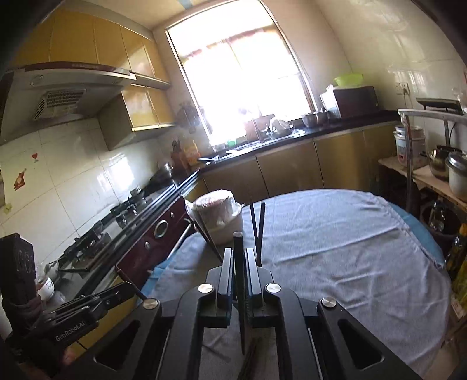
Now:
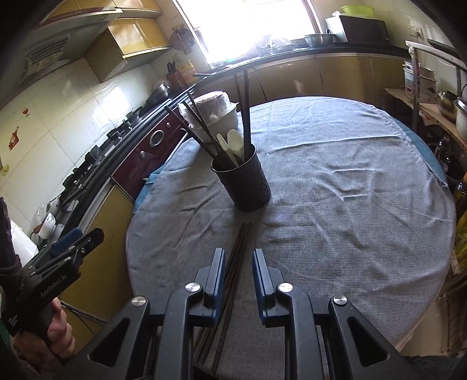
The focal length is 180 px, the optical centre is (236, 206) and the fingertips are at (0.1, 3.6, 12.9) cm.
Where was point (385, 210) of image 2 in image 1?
[384, 313]
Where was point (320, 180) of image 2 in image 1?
[325, 293]
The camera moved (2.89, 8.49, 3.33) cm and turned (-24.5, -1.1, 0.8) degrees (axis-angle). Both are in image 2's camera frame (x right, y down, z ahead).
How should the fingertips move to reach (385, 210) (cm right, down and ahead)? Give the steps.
In image 1: (384, 313)
Lens distortion: too large to triangulate
Depth by eye ≈ 22.0 cm
Right of the camera ≈ 24.4 cm
Down from the camera ≈ 0.8 cm
From the fingertips = (right, down, depth) − fingertips = (24.4, 0.8, 22.0) − (0.1, 3.6, 12.9) = (24.3, -2.8, 9.1) cm
Is that point where the fingertips would close? no
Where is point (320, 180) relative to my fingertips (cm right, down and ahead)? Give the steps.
In image 1: (325, 293)
Lens distortion: too large to triangulate
Depth by eye ≈ 31.6 cm
Right of the camera ≈ 16.1 cm
Down from the camera ≈ -4.9 cm
From the fingertips = (right, down, depth) − fingertips = (16.1, -4.9, 31.6) − (0.1, 3.6, 12.9) = (16.0, -8.5, 18.7) cm
Is that point where the fingertips would close? no
